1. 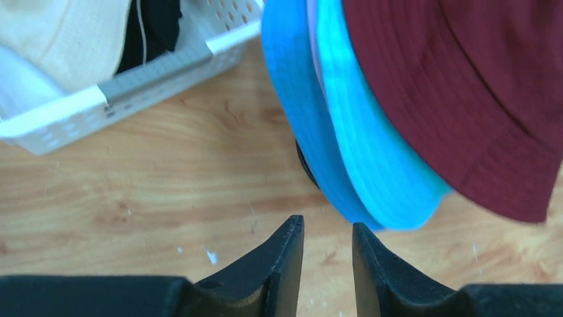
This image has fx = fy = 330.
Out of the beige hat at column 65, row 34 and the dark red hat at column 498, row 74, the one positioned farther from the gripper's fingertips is the beige hat.
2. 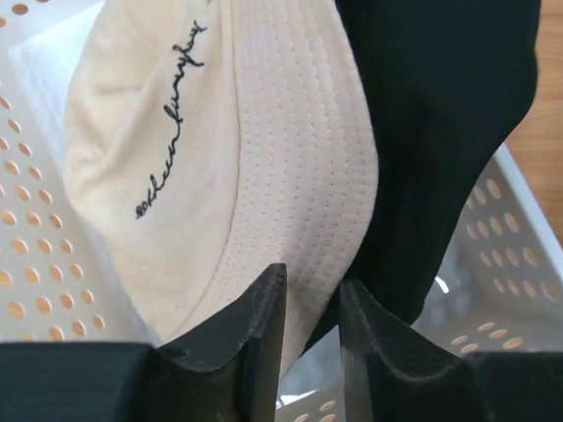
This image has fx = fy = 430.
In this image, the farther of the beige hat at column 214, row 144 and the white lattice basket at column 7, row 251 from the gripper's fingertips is the white lattice basket.
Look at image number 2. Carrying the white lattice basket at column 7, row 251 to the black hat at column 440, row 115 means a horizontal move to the right in the frame.
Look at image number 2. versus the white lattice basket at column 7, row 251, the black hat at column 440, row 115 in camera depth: closer
